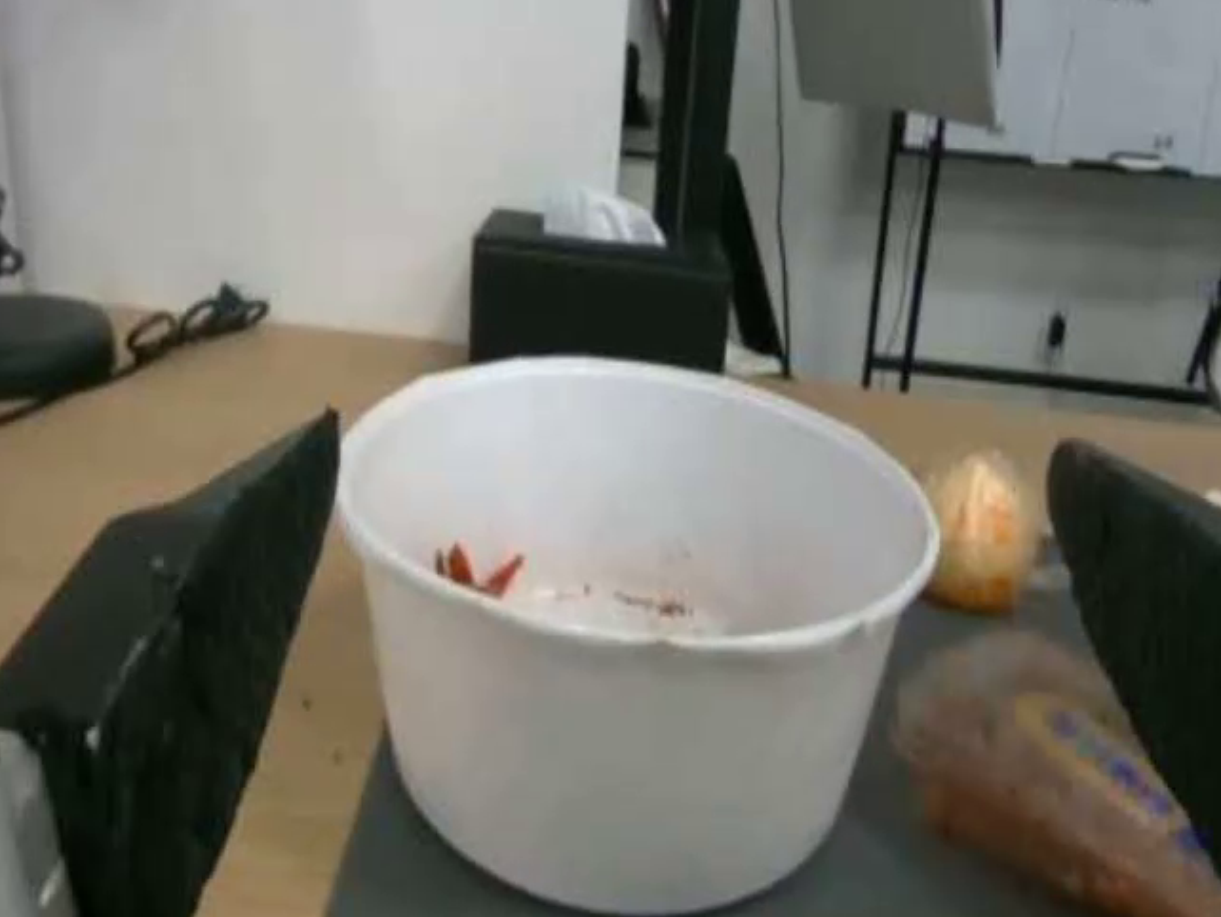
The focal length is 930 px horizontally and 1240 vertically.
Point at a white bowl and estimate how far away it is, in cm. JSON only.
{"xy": [636, 760], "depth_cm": 28.0}
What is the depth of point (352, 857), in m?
0.322
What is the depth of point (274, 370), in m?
0.736
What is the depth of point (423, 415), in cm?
41.2
